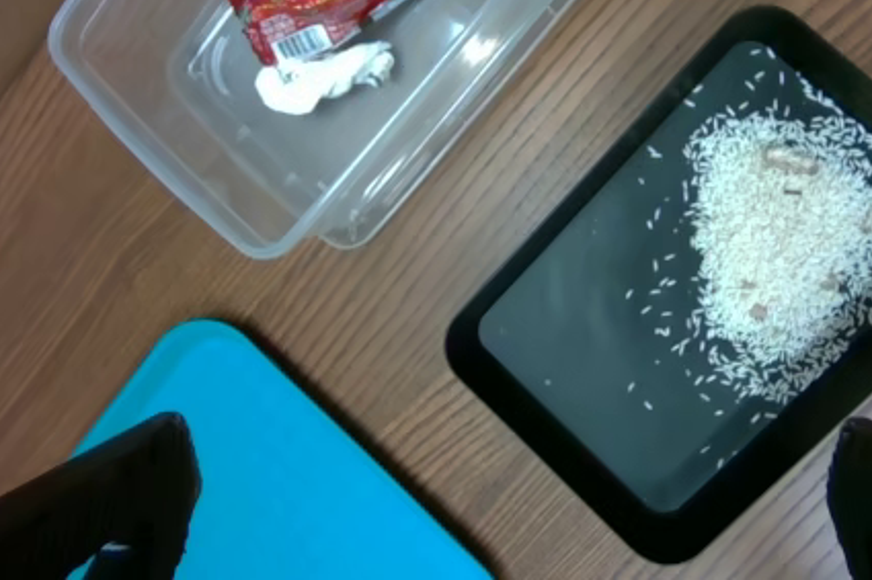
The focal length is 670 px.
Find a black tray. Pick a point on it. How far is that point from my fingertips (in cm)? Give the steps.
Where the fingertips would meet: pixel (507, 452), depth ≈ 9.5 cm
Black tray: pixel (546, 353), depth ≈ 41.8 cm
Ahead = object depth - fingertip depth = 41.8 - 9.5 = 32.3 cm
Right of the fingertips ≈ 2.4 cm
Down from the fingertips ≈ 5.6 cm
Distance = √(ahead² + right² + down²) = √(32.3² + 2.4² + 5.6²) = 32.9 cm
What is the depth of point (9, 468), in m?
0.503
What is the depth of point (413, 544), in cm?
43.6
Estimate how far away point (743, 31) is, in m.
0.385
